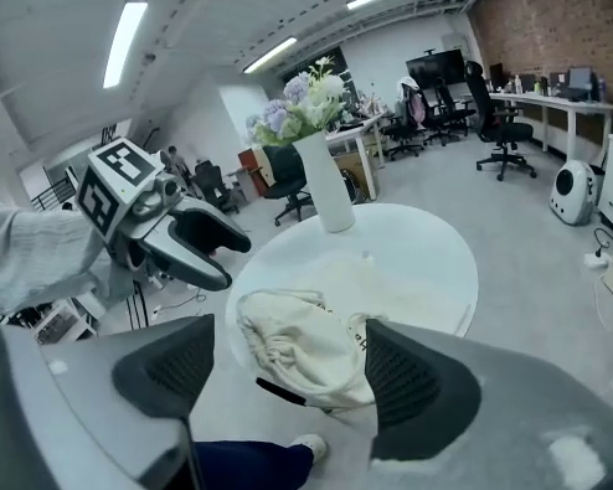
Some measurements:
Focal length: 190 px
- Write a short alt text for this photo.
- A gripper's view of a round white table with a cream drawstring pouch and a vase of flowers in an office.
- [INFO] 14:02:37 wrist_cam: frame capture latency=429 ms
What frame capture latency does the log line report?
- The log line reports a frame capture latency of 429 ms.
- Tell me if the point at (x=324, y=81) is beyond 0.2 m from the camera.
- yes
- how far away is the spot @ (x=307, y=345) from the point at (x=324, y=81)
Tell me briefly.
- Roughly 0.41 m in a straight line.
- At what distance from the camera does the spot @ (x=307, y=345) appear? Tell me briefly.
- 0.19 m or so.
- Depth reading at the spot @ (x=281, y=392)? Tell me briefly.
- Approximately 0.21 m.
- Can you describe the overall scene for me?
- The photo shows an open office with desks, black rolling chairs, strip lights and a brick wall at the back. In the foreground, gripper jaws face a round white table holding cream fabric and a vase of flowers. Another gripper with black and white square markers reaches in from the left.
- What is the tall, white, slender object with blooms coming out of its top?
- A flower vase
